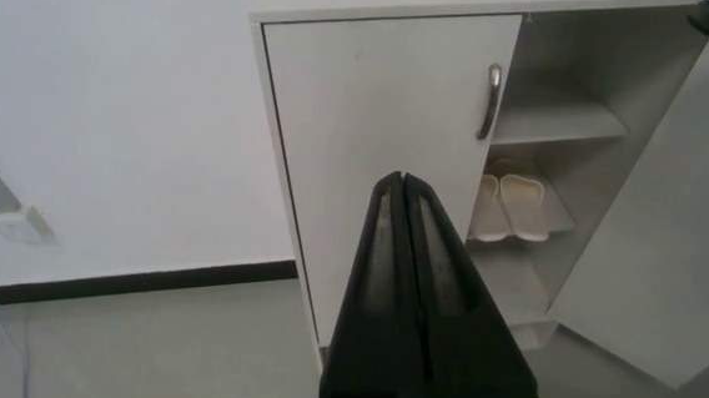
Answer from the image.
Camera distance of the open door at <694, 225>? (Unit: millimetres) 575
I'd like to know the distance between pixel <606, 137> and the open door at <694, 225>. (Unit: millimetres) 187
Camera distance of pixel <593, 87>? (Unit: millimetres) 693
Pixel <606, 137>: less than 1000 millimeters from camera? Yes.
